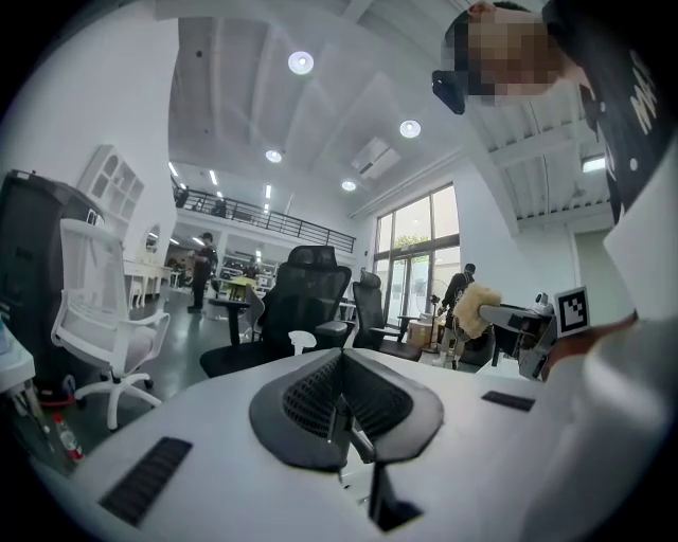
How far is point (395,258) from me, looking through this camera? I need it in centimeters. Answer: About 514.1 cm.
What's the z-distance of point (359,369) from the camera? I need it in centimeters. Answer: That's 8.6 cm.
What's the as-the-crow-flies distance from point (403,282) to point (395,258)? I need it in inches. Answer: It comes to 33.6 in.
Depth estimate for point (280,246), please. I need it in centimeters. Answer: About 521.3 cm.
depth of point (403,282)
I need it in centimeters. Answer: Close to 473.2 cm.
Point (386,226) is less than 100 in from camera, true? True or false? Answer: False.
